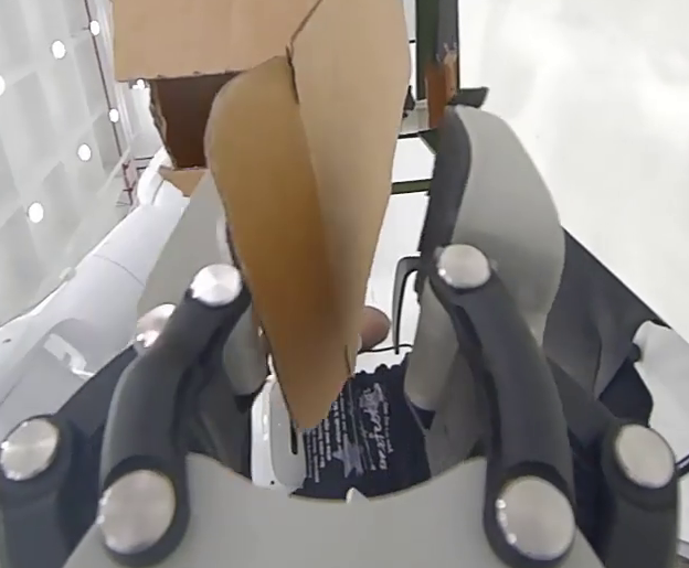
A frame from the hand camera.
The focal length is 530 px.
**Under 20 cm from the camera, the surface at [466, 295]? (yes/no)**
Yes

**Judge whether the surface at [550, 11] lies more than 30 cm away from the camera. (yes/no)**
Yes

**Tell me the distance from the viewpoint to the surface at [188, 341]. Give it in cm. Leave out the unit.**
8.3

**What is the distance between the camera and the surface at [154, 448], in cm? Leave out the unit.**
7.0

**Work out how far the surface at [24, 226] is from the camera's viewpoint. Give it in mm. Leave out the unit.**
4734

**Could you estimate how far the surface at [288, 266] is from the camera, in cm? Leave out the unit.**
10.4

